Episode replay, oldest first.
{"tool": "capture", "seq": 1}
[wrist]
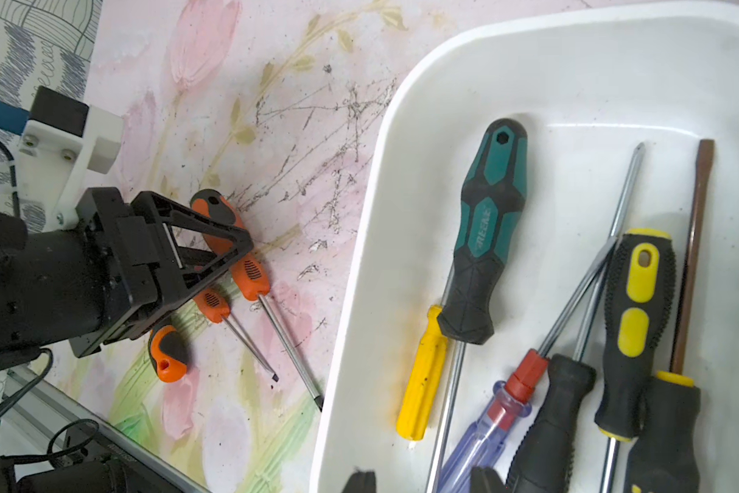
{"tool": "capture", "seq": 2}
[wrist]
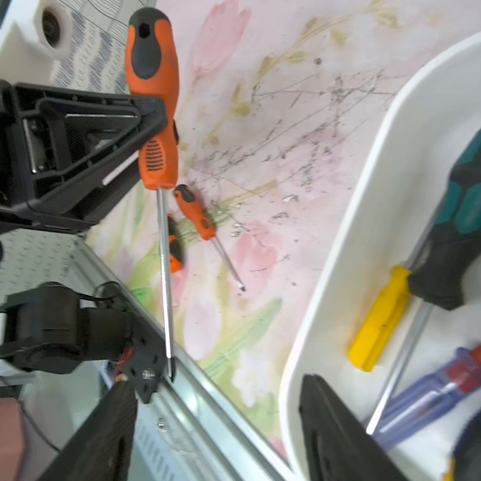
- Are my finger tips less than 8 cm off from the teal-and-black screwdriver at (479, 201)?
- Nope
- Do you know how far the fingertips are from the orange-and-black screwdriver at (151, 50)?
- 16.5 cm
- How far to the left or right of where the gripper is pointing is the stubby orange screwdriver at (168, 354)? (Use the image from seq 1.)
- Left: 21.0 cm
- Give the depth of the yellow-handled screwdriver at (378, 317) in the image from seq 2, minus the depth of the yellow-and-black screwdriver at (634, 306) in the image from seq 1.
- 2.9 cm
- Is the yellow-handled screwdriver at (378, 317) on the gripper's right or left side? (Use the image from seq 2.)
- Right
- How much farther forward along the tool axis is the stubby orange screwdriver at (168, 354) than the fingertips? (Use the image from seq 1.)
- 20.7 cm
